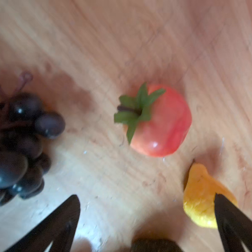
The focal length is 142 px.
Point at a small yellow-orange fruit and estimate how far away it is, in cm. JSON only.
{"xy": [201, 196], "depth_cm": 14.8}
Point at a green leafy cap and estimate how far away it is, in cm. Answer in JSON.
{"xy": [143, 112], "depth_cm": 10.5}
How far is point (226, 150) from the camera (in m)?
0.199
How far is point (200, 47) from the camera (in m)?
0.163
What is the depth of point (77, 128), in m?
0.133
